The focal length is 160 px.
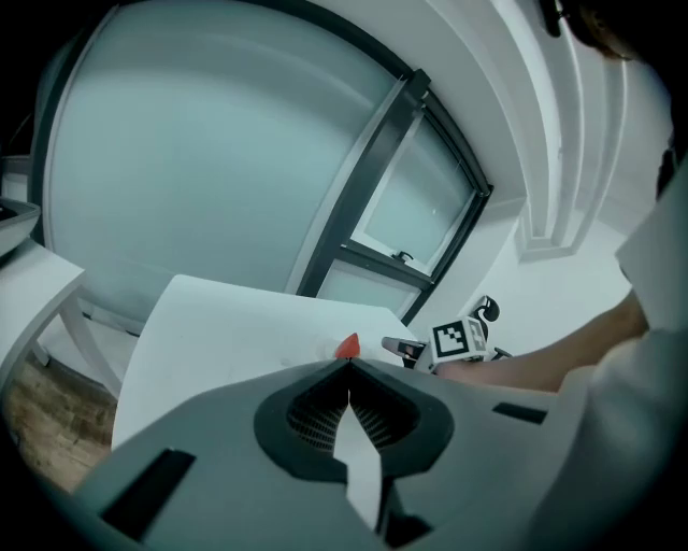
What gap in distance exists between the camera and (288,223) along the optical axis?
2.093 feet

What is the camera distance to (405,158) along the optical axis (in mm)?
650

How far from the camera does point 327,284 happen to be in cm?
85.7

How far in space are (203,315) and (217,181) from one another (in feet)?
1.649

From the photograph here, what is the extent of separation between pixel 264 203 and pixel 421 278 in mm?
990

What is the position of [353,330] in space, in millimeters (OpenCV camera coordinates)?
(25, 170, 483)

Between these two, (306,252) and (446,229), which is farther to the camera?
(446,229)

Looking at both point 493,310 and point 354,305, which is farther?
point 493,310

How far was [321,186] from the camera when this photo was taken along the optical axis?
60.8 cm

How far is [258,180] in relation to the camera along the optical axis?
0.514 m

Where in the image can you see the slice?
(347, 345)

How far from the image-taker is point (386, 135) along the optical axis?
0.495 metres

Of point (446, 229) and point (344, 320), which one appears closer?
point (344, 320)

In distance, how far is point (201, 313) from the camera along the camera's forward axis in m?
0.267

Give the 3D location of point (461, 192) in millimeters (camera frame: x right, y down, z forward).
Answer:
(766, -551, 863)

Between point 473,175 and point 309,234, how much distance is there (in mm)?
1080

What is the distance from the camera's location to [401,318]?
4.173 ft

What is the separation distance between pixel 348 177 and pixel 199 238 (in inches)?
26.05
